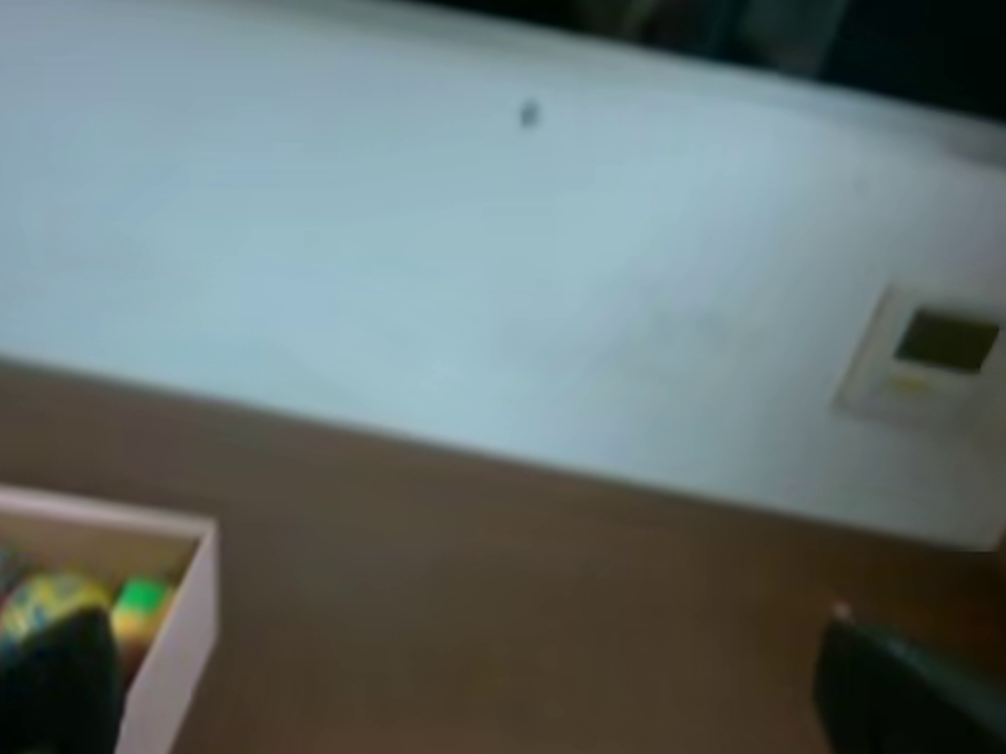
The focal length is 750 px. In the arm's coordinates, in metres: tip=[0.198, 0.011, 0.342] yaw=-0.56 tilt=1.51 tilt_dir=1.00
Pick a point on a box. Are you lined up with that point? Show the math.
Box: at (113, 541)
Where the gripper would land if lowered straight down: below the image
Gap right in the image ~ -0.187 m
Gap up in the image ~ 0.292 m
Image right, in the arm's axes = (cos(yaw), sin(yaw)) = (cos(-0.56), sin(-0.56)) = (0.847, -0.531)
Image up, in the arm's axes = (-sin(yaw), cos(yaw)) = (0.531, 0.847)
Move = gap right * image right + gap up * image up = -0.187 * (0.847, -0.531) + 0.292 * (0.531, 0.847) = (-0.003, 0.347) m
Goal = tip + move = (0.198, 0.011) + (-0.003, 0.347) = (0.195, 0.358) m
Distance to move = sqrt((-0.003)**2 + 0.347**2) = 0.347 m
Lined up (within 0.02 m)? 0.347 >= 0.02, so no
